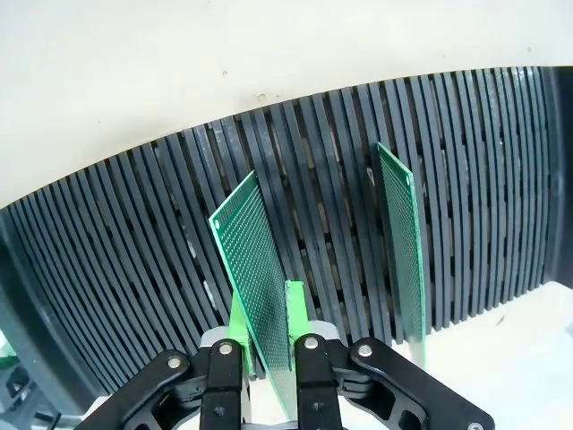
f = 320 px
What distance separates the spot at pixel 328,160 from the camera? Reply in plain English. Its depth is about 17.5 cm.
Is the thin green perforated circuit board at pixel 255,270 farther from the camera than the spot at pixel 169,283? No
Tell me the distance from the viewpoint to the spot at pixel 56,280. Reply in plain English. 18.9 cm or so.
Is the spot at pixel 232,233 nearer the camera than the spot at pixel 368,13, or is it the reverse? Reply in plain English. The spot at pixel 232,233, by the look of it.
